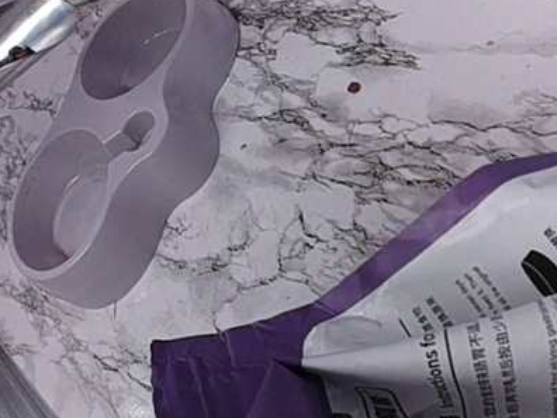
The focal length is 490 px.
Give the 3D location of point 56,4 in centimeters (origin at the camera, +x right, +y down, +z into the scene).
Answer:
(-14.7, -13.0, 27.6)

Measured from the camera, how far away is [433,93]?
1.041 ft

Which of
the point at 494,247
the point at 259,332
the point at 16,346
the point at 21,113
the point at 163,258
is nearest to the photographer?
the point at 494,247

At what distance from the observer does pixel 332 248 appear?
31.2cm

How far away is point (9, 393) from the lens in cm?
39.9

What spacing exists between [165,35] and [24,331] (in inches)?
12.49

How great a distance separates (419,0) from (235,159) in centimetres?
19.3

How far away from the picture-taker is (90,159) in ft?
1.353

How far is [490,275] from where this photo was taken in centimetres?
12.0

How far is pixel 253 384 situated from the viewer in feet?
0.416

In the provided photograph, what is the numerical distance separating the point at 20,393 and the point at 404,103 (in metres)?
0.419

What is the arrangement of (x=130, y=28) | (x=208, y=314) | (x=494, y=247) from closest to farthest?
(x=494, y=247) → (x=208, y=314) → (x=130, y=28)

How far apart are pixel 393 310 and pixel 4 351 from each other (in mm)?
434

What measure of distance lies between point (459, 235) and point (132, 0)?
41.5cm

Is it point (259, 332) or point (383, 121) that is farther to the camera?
point (383, 121)

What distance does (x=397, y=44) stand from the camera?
0.343 meters

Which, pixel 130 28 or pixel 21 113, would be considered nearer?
pixel 130 28

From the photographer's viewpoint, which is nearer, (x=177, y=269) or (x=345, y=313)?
(x=345, y=313)

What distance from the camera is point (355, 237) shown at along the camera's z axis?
0.308 m

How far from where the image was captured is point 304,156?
0.344 m

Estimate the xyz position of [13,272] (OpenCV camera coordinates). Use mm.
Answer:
(-273, 66, 447)

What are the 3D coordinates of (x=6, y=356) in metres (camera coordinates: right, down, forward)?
(-0.271, 0.146, 0.416)

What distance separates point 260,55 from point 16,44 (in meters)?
0.200
